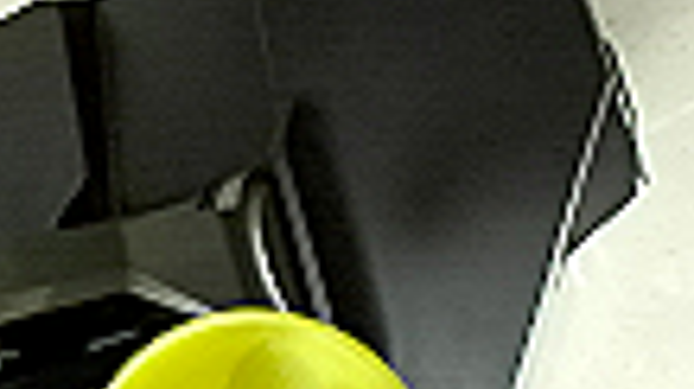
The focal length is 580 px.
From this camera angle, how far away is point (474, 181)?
400 millimetres

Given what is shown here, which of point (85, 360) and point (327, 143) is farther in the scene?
point (327, 143)

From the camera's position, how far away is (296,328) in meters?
0.157

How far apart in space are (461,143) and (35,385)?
296 mm

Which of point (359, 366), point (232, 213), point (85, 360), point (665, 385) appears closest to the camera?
point (359, 366)

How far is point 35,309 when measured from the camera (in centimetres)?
22.3

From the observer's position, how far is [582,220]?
441 millimetres

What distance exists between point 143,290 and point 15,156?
13.52 inches

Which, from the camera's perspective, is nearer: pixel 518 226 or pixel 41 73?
pixel 518 226

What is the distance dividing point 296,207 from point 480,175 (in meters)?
0.129

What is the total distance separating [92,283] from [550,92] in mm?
311

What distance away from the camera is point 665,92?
650 mm

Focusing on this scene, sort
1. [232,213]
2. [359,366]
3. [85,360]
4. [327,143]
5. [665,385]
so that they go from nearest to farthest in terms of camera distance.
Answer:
[359,366] < [85,360] < [232,213] < [327,143] < [665,385]

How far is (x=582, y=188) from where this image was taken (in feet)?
1.252

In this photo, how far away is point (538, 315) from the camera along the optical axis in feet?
1.229

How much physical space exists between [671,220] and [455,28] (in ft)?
1.306

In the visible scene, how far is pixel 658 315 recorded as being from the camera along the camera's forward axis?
66.1 centimetres

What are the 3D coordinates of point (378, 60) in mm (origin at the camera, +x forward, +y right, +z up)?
(436, 24, 101)

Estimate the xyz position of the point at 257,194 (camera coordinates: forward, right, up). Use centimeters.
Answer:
(36.5, -5.6, 0.0)

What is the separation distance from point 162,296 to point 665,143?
0.588m

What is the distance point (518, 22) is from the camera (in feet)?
1.354

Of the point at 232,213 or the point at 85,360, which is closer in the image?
the point at 85,360

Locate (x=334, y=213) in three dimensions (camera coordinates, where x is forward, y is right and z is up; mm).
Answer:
(423, -9, -14)
